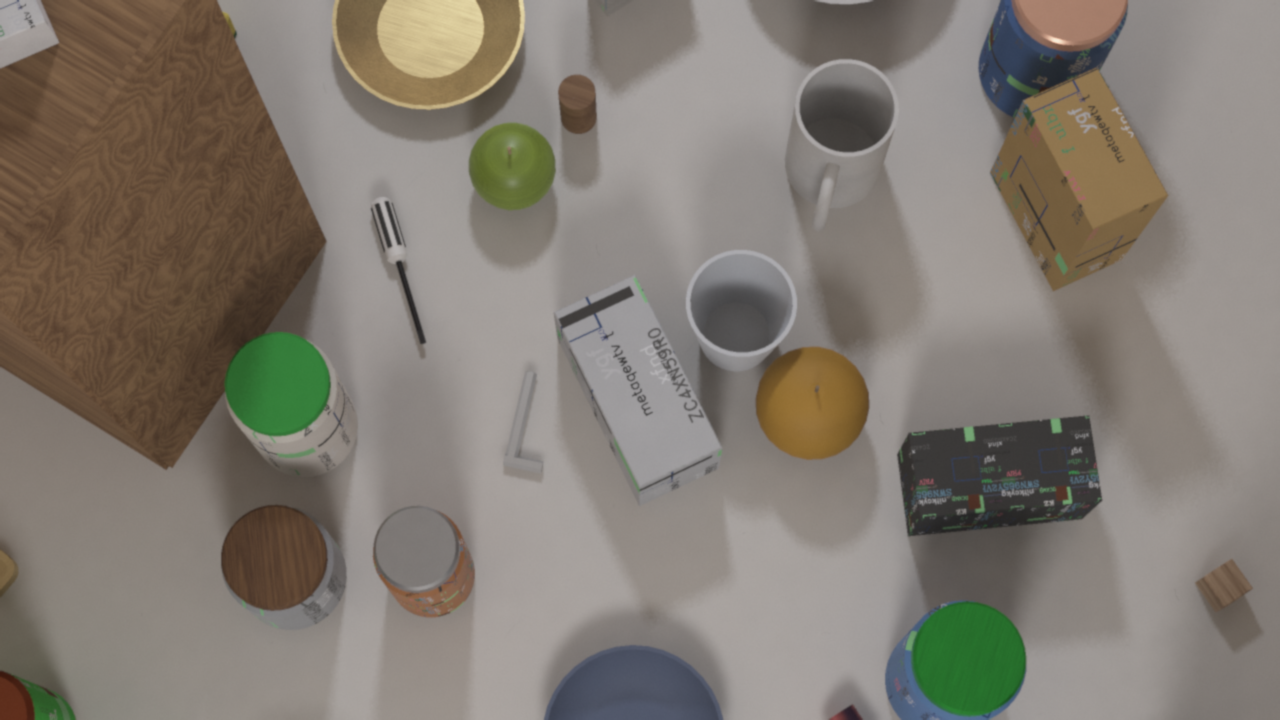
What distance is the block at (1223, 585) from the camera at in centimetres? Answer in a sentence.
Relative to the camera, the block at (1223, 585) sits at a depth of 155 centimetres.
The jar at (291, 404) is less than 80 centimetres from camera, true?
no
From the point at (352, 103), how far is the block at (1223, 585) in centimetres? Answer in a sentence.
The Euclidean distance from the point at (352, 103) to the block at (1223, 585) measures 73 centimetres.
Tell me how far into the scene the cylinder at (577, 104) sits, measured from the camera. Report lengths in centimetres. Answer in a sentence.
The range from the camera to the cylinder at (577, 104) is 161 centimetres.
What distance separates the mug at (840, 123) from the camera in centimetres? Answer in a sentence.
In this image, the depth of the mug at (840, 123) is roughly 166 centimetres.
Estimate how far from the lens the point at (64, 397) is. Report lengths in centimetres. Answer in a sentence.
The range from the camera to the point at (64, 397) is 152 centimetres.
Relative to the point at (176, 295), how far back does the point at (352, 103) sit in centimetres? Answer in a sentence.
The camera's distance to the point at (352, 103) is greater than its distance to the point at (176, 295) by 26 centimetres.
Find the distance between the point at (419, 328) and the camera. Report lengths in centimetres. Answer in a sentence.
The range from the camera to the point at (419, 328) is 161 centimetres.
